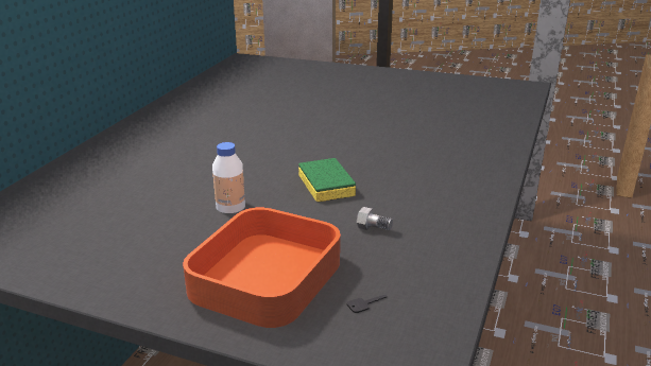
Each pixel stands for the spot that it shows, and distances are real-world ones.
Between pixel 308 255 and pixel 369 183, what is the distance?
268mm

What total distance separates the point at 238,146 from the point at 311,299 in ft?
1.802

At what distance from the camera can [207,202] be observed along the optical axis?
1.167 meters

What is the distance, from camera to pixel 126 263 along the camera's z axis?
993mm

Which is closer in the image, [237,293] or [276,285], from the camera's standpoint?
[237,293]

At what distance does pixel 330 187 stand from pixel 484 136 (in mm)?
427

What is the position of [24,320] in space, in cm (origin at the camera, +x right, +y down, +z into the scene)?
(-62.1, 28.5, 131.9)

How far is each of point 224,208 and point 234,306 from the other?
29.0 centimetres

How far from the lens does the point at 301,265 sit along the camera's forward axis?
98.5 cm

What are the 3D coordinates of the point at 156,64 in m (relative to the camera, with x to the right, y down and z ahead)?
(-0.418, -0.295, 1.624)

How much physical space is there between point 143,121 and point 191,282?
72.5 centimetres

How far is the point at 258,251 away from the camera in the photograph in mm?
1018

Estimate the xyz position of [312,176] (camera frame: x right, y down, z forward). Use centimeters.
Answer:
(-2.3, -1.1, 119.6)

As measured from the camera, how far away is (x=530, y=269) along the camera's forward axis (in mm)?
2077

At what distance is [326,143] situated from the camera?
4.566 feet

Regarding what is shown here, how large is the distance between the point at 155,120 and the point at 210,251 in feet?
2.119

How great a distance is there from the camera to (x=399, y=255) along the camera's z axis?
1.016m

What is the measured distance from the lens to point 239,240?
40.92 inches

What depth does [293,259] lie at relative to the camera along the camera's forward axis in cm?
100.0
